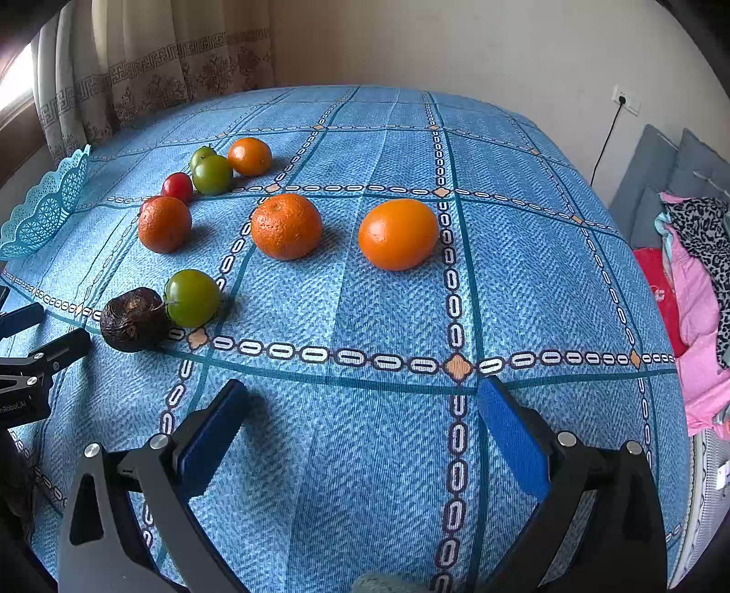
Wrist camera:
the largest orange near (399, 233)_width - 4.1 cm
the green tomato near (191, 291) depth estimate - 11.4 cm
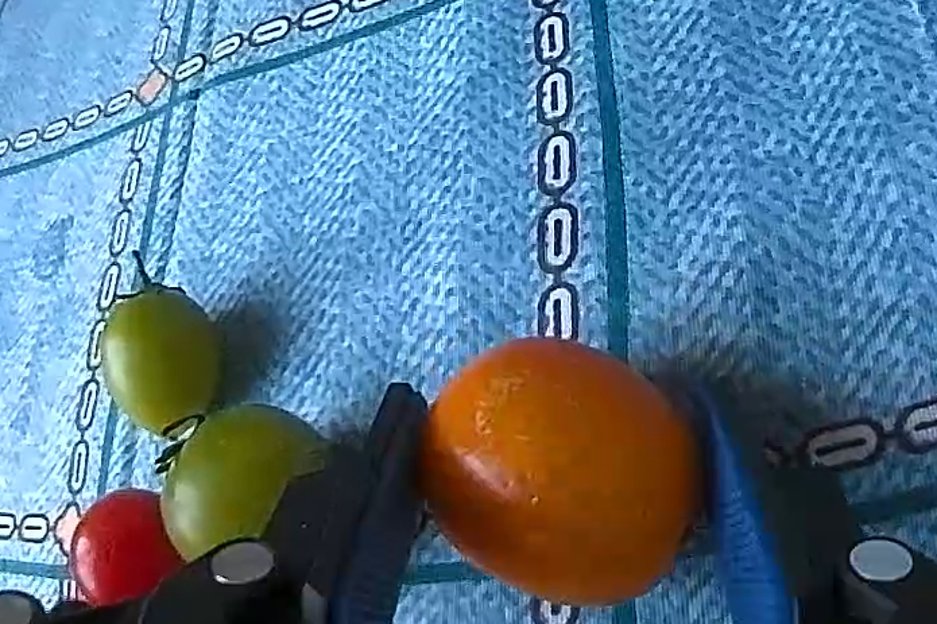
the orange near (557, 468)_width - 3.9 cm
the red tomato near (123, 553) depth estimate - 13.0 cm
